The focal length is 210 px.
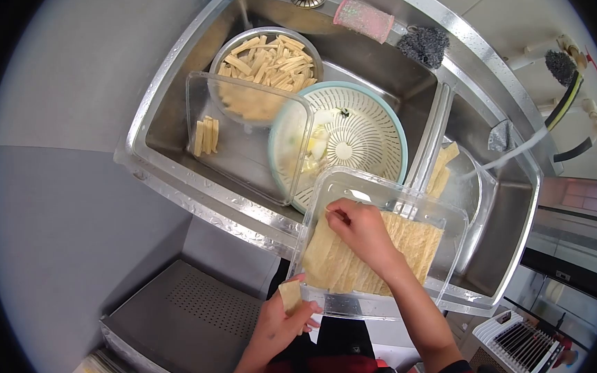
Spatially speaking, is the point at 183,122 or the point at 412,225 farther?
the point at 183,122

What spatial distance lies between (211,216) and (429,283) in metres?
0.465

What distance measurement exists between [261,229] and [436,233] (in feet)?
1.083

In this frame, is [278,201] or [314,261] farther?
[278,201]

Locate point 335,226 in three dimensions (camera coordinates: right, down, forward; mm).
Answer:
(52, 56, 293)

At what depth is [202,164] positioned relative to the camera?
50.2 cm

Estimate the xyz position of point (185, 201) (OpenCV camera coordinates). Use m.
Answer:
(-0.202, 0.025, 0.338)

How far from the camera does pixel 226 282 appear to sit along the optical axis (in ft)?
3.409

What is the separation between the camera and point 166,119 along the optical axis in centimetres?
39.1

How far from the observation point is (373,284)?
1.128ft

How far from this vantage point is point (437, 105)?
347 mm

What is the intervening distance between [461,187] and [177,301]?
1.128 m

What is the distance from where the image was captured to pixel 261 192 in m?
0.462

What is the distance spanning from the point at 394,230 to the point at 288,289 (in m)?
0.208

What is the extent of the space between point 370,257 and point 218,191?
265 mm

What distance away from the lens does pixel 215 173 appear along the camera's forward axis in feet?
1.595

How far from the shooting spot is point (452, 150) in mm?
458

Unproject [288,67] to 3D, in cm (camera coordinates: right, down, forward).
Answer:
(-2.6, -28.9, 45.8)

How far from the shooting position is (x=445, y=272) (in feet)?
1.932

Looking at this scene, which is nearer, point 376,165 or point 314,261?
point 314,261

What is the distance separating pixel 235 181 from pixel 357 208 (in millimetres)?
305
